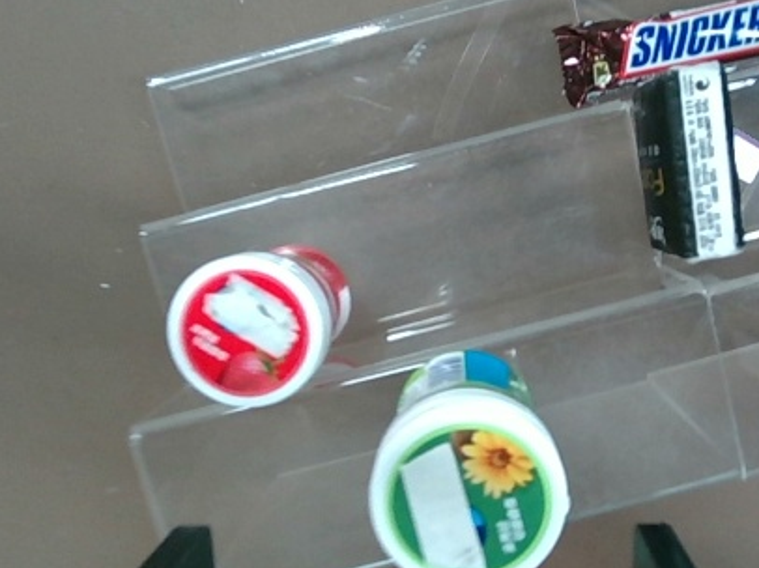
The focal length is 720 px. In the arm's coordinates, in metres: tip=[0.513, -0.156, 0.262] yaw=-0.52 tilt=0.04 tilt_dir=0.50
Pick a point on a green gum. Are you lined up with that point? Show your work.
Green gum: at (470, 492)
Going straight down, the gripper lands at: (433, 469)
Error right in the image ≈ 0.009 m
Error up in the image ≈ -0.006 m
Image right, in the arm's axes = (cos(yaw), sin(yaw)) = (cos(-0.52), sin(-0.52)) = (0.868, -0.497)
Image up, in the arm's axes = (-sin(yaw), cos(yaw)) = (0.497, 0.868)
Move = error right × image right + error up × image up = 0.009 × (0.868, -0.497) + (-0.006) × (0.497, 0.868) = (0.005, -0.010) m
New position = tip + move = (0.513, -0.156) + (0.005, -0.010) = (0.518, -0.166) m
Length of the move = √(0.005² + (-0.010)²) = 0.011 m
Lined up (within 0.02 m)? 0.011 < 0.02, so yes
